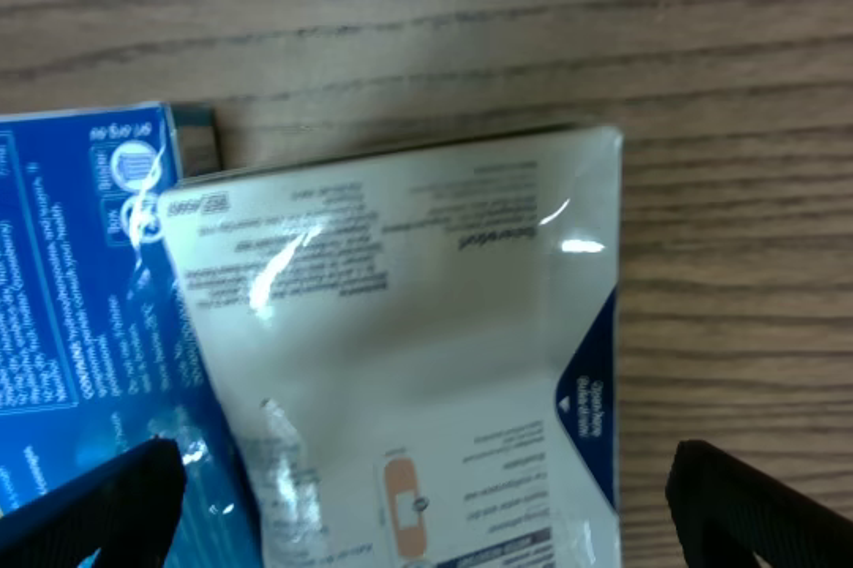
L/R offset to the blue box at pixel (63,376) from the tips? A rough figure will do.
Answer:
3in left
